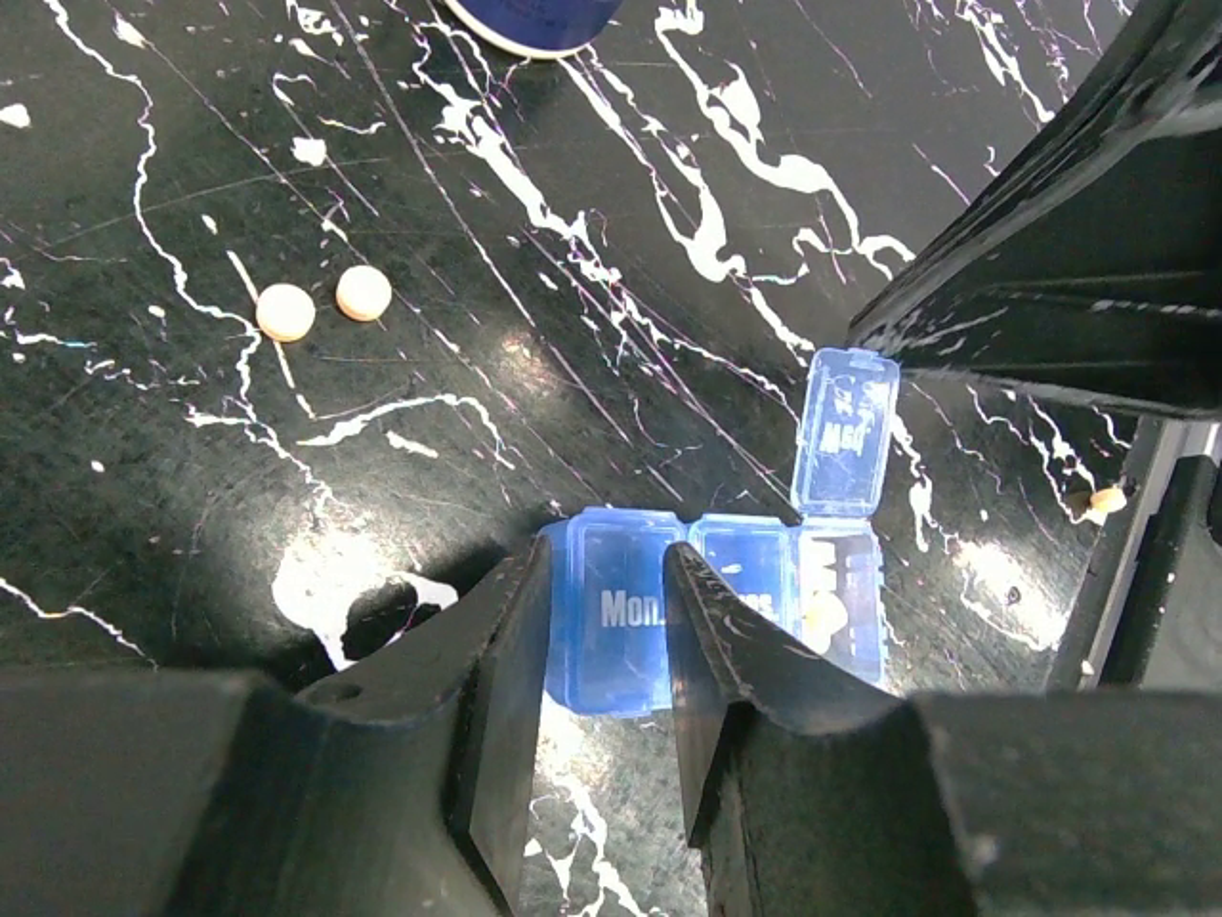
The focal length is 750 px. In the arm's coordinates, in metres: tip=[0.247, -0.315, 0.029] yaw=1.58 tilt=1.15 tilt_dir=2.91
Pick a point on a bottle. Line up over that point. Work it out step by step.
Bottle: pixel (545, 29)
Where the gripper would land: (604, 562)
Error right in the image: about -0.016 m
Error up in the image: about 0.122 m
Image right, in the arm's axes = (cos(yaw), sin(yaw)) = (cos(1.58), sin(1.58)) = (-0.009, 1.000)
Image up, in the arm's axes = (-sin(yaw), cos(yaw)) = (-1.000, -0.009)
Move = error right * image right + error up * image up = -0.016 * (-0.009, 1.000) + 0.122 * (-1.000, -0.009) = (-0.122, -0.017) m
New position = tip + move = (0.247, -0.315) + (-0.122, -0.017) = (0.125, -0.332) m
Length of the move = sqrt((-0.122)^2 + (-0.017)^2) = 0.123 m
Lined up before the move (within 0.02 m)? 0.123 >= 0.02, so no
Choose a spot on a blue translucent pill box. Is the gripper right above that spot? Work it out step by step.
Blue translucent pill box: pixel (808, 574)
Where the gripper would land: (604, 562)
Error right in the image: about 0.051 m
Error up in the image: about 0.000 m
Image right, in the arm's axes = (cos(yaw), sin(yaw)) = (cos(1.58), sin(1.58)) = (-0.009, 1.000)
Image up, in the arm's axes = (-sin(yaw), cos(yaw)) = (-1.000, -0.009)
Move = error right * image right + error up * image up = 0.051 * (-0.009, 1.000) + 0.000 * (-1.000, -0.009) = (0.000, 0.051) m
New position = tip + move = (0.247, -0.315) + (0.000, 0.051) = (0.247, -0.264) m
Length of the move = sqrt(0.000^2 + 0.051^2) = 0.051 m
Lined up (within 0.02 m)? 0.051 >= 0.02, so no
